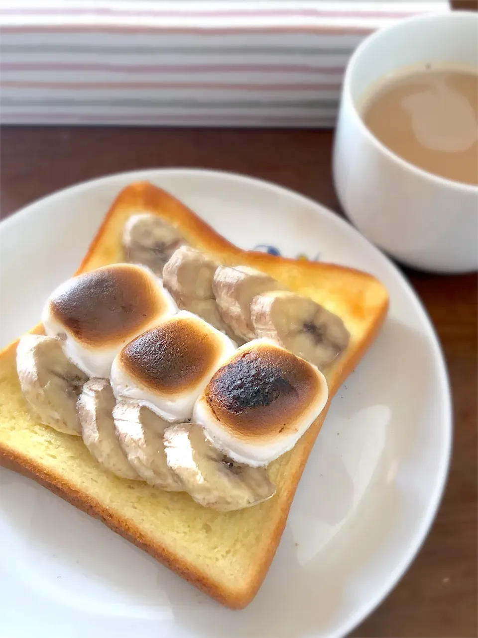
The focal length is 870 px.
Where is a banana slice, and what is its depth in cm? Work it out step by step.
Location: (213, 471)
Endpoints: (164, 438), (260, 502)
Span in pixels = sqrt((260 - 164)^2 + (502 - 438)^2) = 115 px
Actual span: about 3.9 cm
Distance from the camera = focal length * actual span / span in pixels = 870 * 3.9 / 115 = 29.5 cm
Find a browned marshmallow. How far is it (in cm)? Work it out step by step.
Location: (261, 402)
Endpoints: (211, 437), (314, 366)
Span in pixels = sqrt((314 - 211)^2 + (437 - 366)^2) = 125 px
Actual span: about 4.3 cm
Distance from the camera = focal length * actual span / span in pixels = 870 * 4.3 / 125 = 29.9 cm
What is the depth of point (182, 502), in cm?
31.1
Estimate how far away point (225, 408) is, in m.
0.29
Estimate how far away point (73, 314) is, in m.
0.32
